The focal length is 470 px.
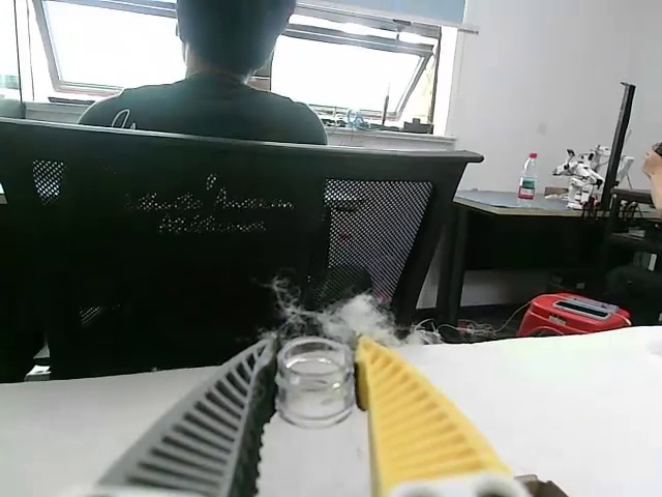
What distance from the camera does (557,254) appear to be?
266.3 cm

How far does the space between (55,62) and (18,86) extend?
0.225 meters

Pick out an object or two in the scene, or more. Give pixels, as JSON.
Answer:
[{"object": "clear bottle", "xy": [314, 380]}]

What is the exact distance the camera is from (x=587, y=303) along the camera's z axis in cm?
175.1

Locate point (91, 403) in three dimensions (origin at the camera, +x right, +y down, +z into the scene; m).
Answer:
(-0.174, 0.111, 0.338)

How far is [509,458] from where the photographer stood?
304mm

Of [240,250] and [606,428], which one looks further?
[240,250]

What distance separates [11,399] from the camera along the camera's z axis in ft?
1.098

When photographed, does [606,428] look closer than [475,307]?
Yes

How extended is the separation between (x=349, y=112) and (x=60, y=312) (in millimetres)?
2139

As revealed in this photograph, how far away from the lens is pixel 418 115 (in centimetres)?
263.7

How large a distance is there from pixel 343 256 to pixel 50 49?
6.967 feet

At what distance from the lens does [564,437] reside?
33.0 centimetres

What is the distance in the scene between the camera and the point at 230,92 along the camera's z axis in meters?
0.706

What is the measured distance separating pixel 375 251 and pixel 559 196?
2304 millimetres

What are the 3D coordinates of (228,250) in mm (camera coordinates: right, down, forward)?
(-117, 1, 521)

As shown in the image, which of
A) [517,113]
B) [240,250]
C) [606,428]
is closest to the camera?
[606,428]

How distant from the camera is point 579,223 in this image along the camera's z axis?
225.3cm
